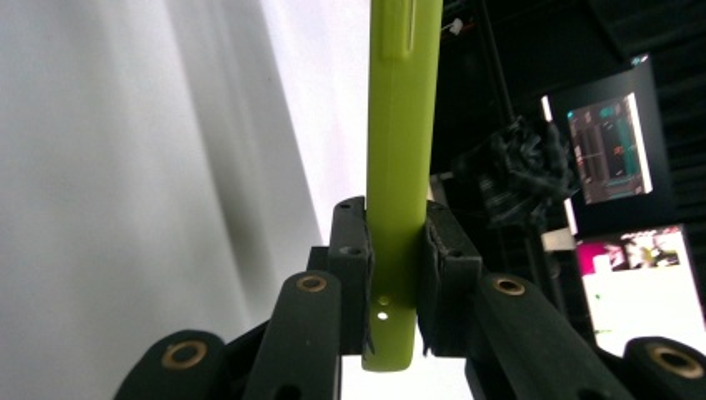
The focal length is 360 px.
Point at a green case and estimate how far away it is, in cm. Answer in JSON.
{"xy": [405, 20], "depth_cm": 7.5}
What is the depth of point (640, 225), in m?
1.517
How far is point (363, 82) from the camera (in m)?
0.322
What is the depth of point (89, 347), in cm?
10.2
